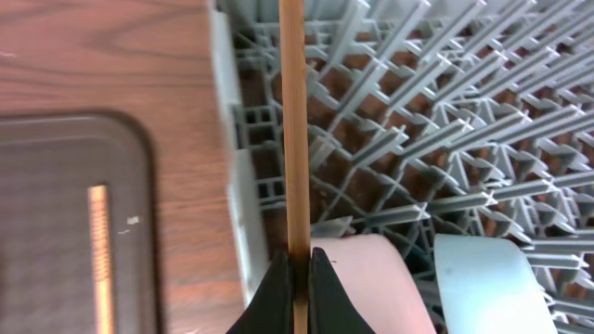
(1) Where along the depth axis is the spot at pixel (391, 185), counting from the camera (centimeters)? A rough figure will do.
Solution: ~27 centimeters
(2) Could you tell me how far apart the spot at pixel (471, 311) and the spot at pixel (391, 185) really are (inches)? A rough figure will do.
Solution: ~5 inches
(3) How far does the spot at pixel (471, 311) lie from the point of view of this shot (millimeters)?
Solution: ~169 millimeters
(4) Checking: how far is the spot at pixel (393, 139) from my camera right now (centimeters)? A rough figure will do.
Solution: ~20 centimeters
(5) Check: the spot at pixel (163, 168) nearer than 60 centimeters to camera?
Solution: yes
